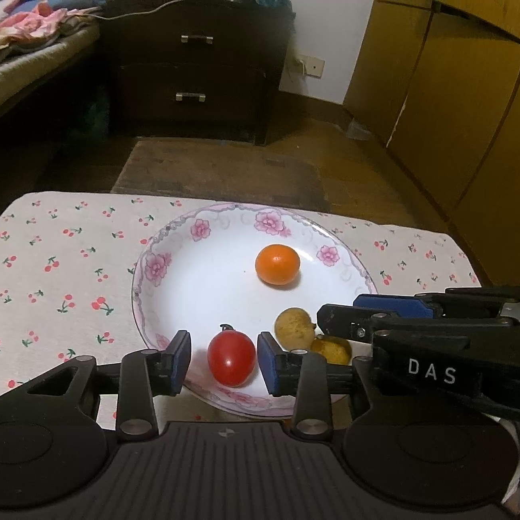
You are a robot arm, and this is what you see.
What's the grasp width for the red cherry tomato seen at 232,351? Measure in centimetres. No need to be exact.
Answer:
3 cm
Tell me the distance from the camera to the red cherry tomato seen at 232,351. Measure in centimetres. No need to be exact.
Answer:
17 cm
